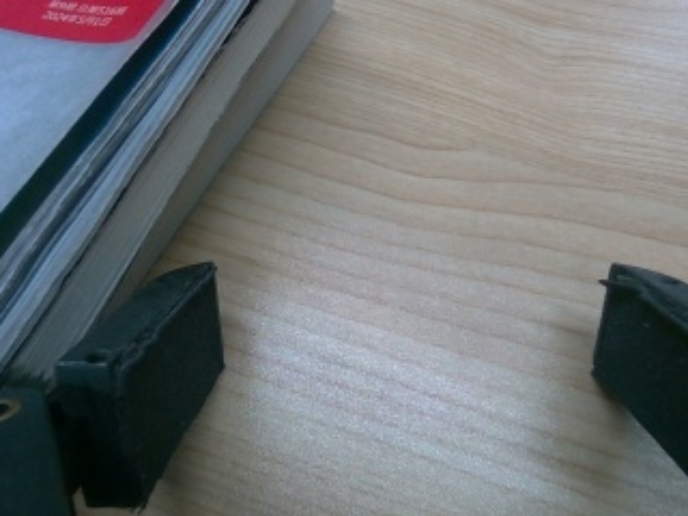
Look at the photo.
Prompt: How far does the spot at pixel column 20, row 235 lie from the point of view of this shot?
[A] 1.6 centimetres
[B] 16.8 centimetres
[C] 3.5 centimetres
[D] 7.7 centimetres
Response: [D] 7.7 centimetres

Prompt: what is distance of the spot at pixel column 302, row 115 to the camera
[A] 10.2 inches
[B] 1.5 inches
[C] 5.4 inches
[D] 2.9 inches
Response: [C] 5.4 inches

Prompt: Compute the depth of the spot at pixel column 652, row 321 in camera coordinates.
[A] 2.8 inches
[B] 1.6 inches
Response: [A] 2.8 inches

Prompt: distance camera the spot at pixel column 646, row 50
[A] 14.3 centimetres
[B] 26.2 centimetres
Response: [A] 14.3 centimetres

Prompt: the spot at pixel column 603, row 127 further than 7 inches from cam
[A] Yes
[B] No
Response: [B] No

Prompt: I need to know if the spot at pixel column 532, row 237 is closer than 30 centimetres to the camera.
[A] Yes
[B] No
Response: [A] Yes

